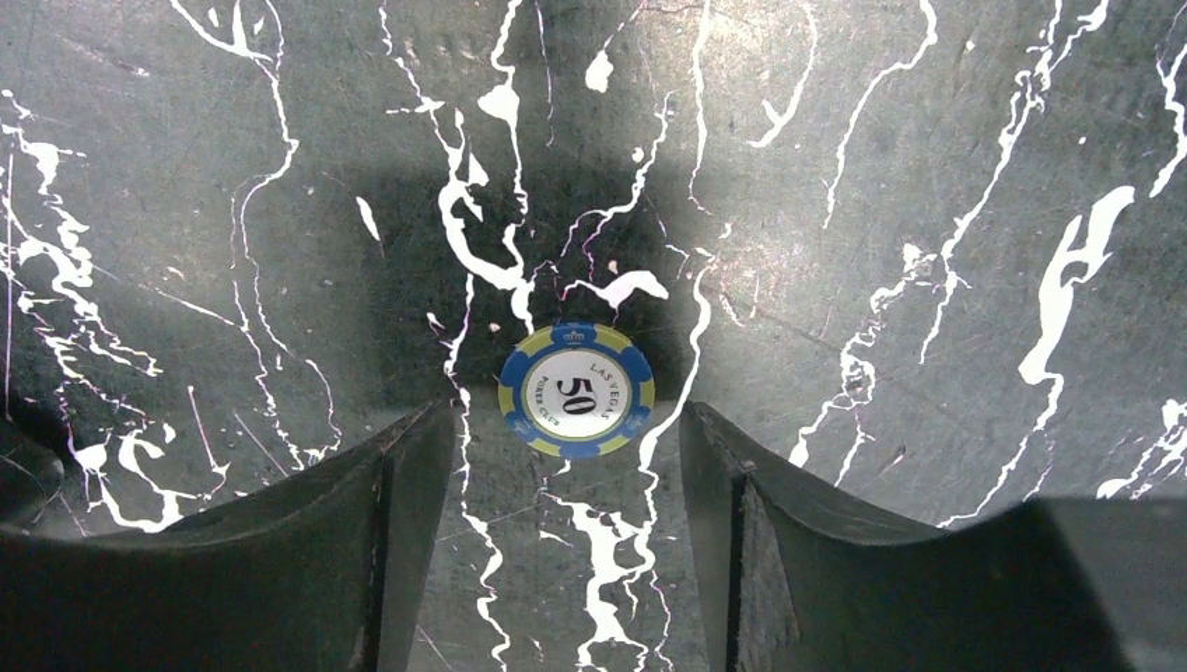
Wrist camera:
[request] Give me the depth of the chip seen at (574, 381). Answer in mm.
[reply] about 152 mm
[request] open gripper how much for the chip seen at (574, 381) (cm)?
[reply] about 4 cm
